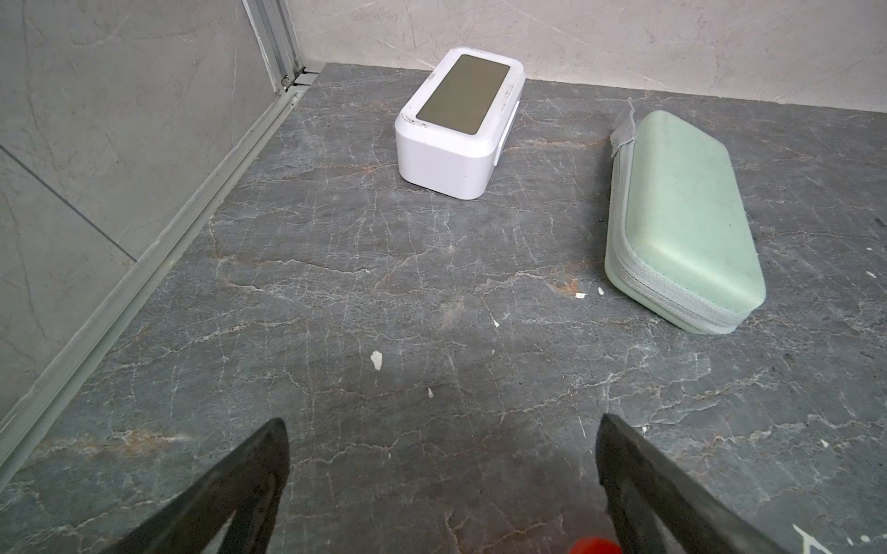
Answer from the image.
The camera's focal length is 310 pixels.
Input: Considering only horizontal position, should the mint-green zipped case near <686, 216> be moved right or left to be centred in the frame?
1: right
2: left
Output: 2: left
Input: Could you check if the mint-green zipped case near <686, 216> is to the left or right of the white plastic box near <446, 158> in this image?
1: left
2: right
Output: 2: right
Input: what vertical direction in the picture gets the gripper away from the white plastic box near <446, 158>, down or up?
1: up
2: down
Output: 2: down
